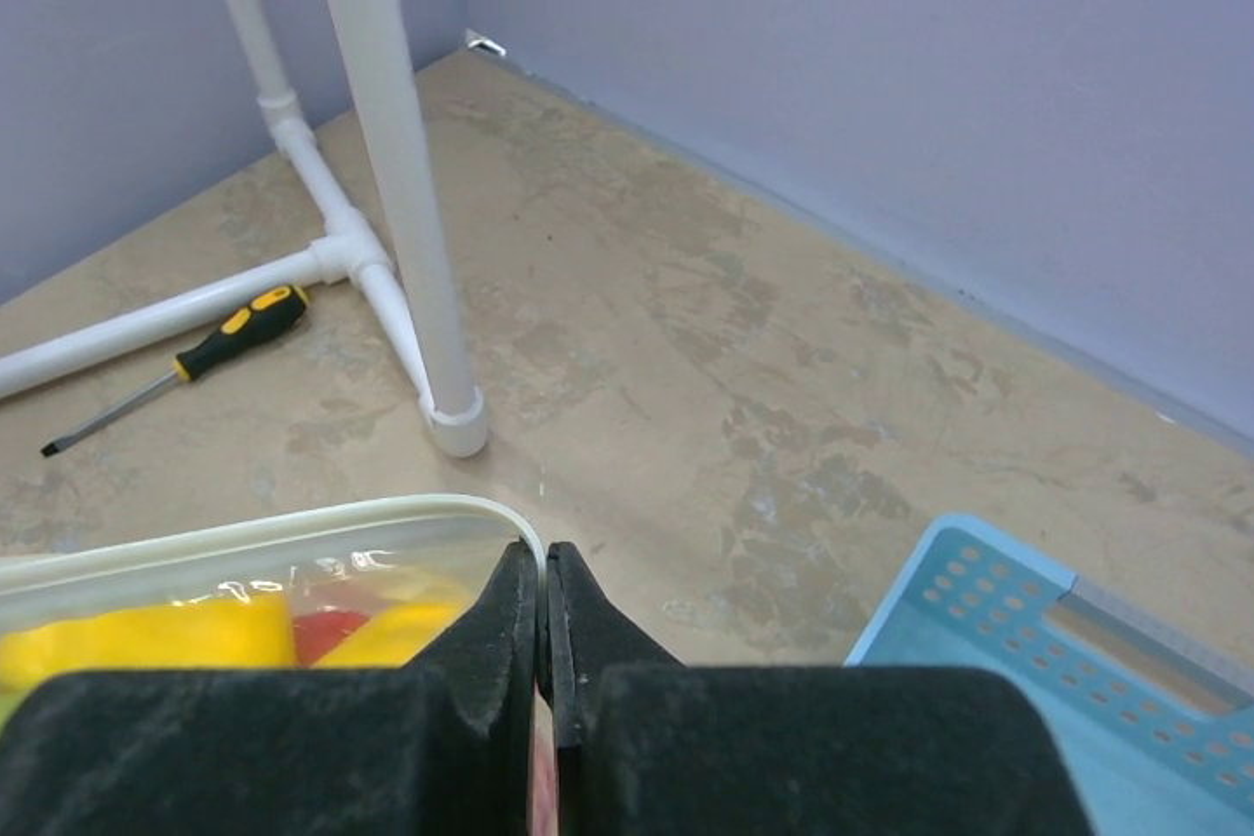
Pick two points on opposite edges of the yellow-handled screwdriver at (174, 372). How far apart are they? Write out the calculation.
Real span ≈ 20.2 cm
Edges: (42, 452), (305, 294)
Apparent span = sqrt((305 - 42)^2 + (452 - 294)^2) = 307 px
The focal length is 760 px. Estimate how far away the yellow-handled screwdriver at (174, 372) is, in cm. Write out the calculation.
Depth = focal length * real span / apparent span = 760 * 20.2 / 307 = 50.0 cm
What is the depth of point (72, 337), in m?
0.523
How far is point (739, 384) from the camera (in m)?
0.525
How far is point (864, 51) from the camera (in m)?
0.537
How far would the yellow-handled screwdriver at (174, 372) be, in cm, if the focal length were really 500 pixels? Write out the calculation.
Depth = focal length * real span / apparent span = 500 * 20.2 / 307 = 32.9 cm
